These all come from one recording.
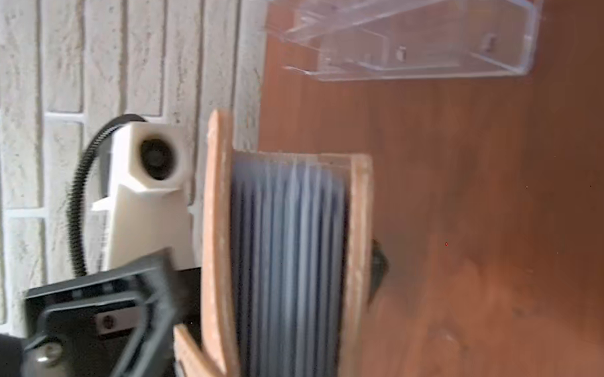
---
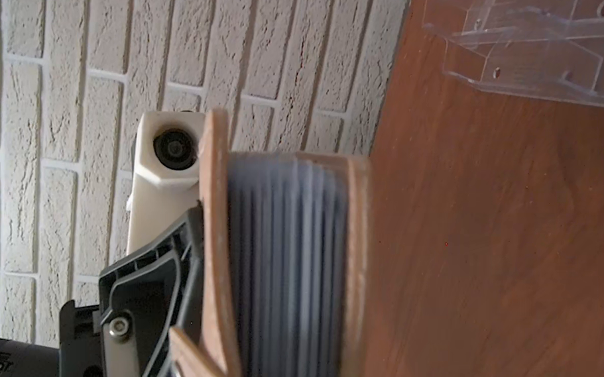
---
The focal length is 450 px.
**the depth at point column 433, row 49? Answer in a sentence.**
Point column 433, row 49 appears at a camera distance of 38.9cm.

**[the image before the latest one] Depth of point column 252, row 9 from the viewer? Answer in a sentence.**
The camera depth at point column 252, row 9 is 55.0cm.

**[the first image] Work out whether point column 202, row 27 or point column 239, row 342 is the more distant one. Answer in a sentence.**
Out of point column 202, row 27 and point column 239, row 342, the one further from the camera is point column 202, row 27.

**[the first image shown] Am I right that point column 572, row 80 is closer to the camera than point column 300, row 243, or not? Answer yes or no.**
No

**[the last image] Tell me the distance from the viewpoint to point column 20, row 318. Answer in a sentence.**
Along the camera's viewing axis, point column 20, row 318 is 58.6cm out.

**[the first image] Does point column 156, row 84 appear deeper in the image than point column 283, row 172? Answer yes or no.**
Yes

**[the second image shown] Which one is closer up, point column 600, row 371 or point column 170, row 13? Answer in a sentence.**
When point column 600, row 371 and point column 170, row 13 are compared by distance to the camera, the closer is point column 600, row 371.

